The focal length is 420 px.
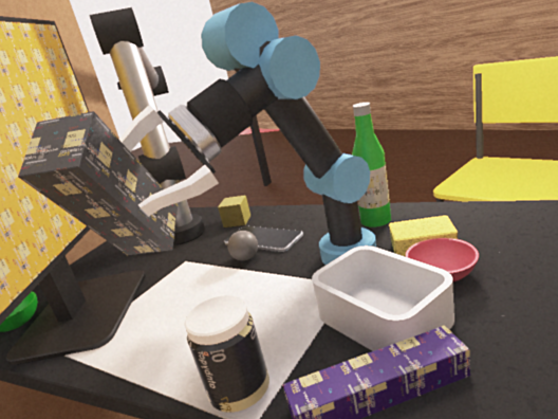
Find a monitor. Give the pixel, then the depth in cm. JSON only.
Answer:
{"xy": [6, 213], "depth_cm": 58.5}

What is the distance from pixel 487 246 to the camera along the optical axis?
0.663 meters

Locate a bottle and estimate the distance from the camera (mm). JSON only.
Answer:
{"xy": [374, 156], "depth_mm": 753}

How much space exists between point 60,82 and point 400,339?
0.756 meters

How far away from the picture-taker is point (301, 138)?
0.596 metres

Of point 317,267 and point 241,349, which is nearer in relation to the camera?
point 241,349

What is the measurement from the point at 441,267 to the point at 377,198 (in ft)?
0.648

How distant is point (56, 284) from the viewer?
2.225ft

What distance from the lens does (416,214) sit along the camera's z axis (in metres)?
0.818

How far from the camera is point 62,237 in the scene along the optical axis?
705mm

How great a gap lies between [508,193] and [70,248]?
1.373 meters

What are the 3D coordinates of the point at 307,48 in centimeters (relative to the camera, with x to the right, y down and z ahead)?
(3.5, -19.7, 51.2)

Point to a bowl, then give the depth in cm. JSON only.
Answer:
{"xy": [445, 255], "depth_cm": 64.3}

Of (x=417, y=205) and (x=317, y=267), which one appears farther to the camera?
(x=417, y=205)

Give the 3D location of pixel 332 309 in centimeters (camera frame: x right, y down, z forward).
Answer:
(7.0, 13.0, 54.0)

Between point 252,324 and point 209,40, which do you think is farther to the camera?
point 209,40

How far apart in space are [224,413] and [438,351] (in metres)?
0.243

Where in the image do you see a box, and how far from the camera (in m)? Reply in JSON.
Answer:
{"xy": [375, 381], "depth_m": 0.415}

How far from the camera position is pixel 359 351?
509 millimetres

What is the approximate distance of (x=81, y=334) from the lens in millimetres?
652

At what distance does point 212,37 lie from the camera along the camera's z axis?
0.519 meters
